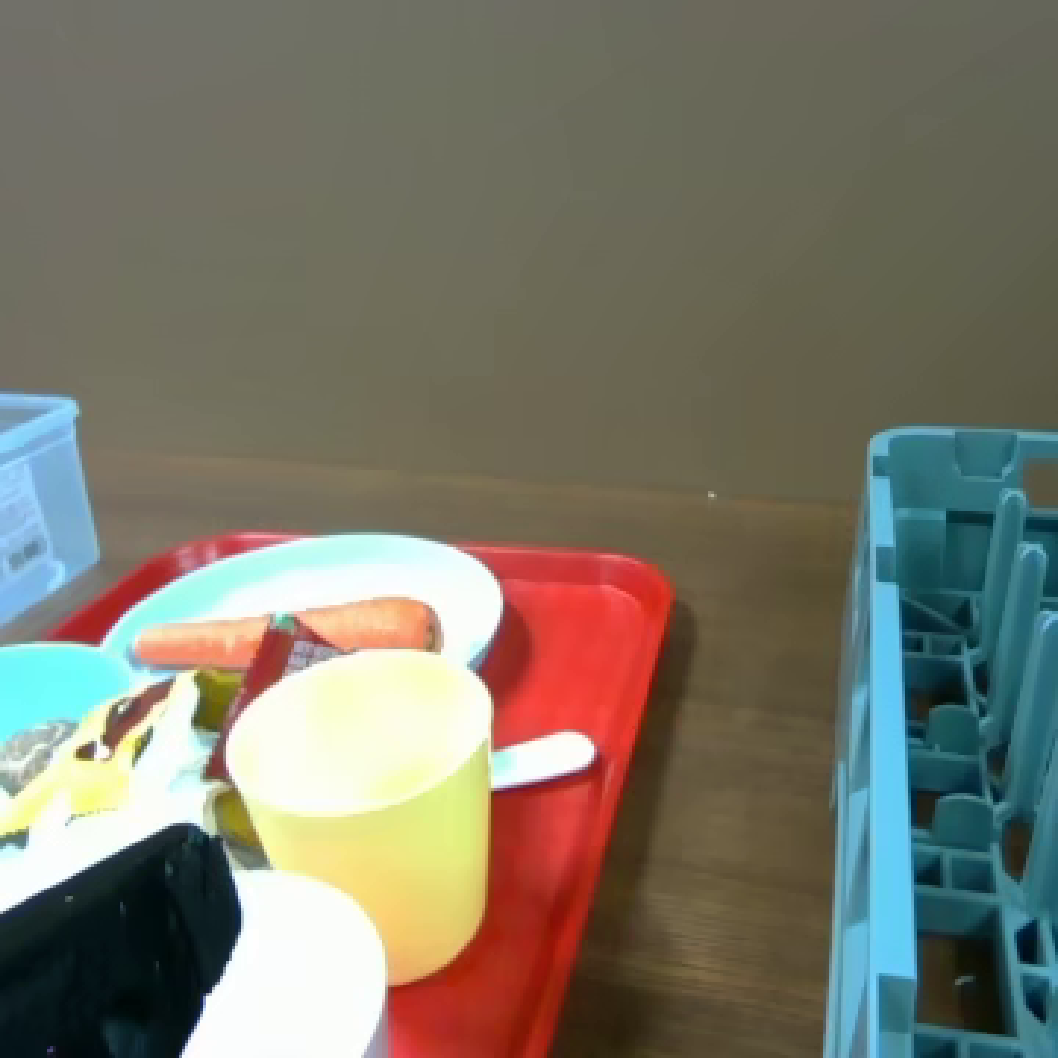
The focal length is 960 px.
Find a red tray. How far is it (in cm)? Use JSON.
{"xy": [568, 671], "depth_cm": 45.3}
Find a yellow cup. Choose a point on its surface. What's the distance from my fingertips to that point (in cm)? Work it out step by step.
Where the fingertips would meet: at (670, 877), depth ≈ 9.5 cm
Yellow cup: at (360, 750), depth ≈ 31.5 cm
Forward = object depth - fingertip depth = 31.5 - 9.5 = 22.0 cm
Right of the fingertips ≈ -10.3 cm
Down from the fingertips ≈ 3.9 cm
Distance = sqrt(forward^2 + right^2 + down^2) = sqrt(22.0^2 + (-10.3)^2 + 3.9^2) = 24.6 cm
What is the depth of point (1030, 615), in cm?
36.9
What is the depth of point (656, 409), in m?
0.630
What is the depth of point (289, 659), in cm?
30.5
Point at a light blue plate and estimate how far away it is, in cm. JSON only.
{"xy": [318, 571], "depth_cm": 52.6}
